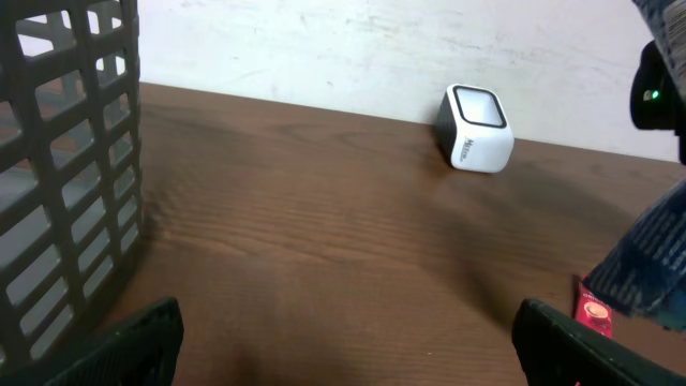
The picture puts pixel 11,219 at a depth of 128 millimetres.
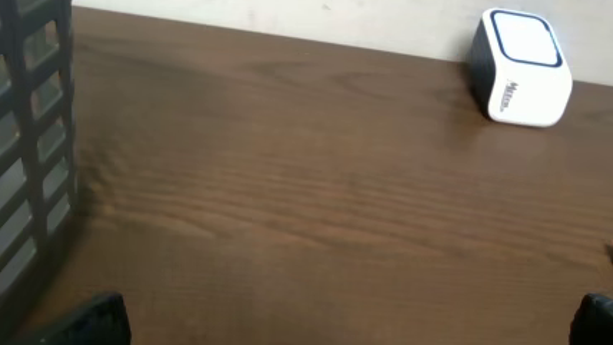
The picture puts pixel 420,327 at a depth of 277 millimetres.
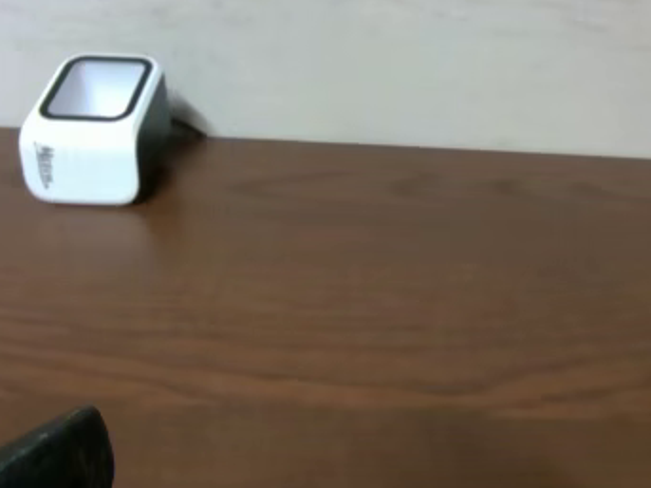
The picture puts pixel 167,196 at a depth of 528 millimetres.
